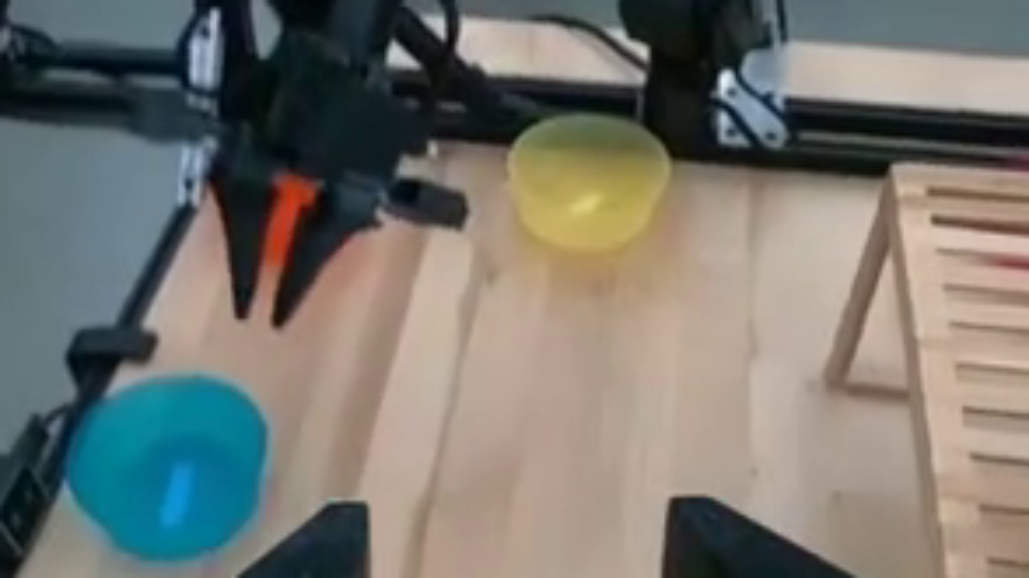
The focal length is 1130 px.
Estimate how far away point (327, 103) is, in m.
0.544
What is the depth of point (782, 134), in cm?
86.3
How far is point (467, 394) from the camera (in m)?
0.726
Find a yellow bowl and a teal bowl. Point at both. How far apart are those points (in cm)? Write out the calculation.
Yellow bowl: at (589, 162), depth ≈ 84.1 cm
Teal bowl: at (169, 450), depth ≈ 68.9 cm
Offset across the image ≈ 34.5 cm
Depth offset = 84.1 - 68.9 = 15.2 cm
Distance = √(offset across the image² + depth offset²) = √(34.5² + 15.2²) = 37.7 cm
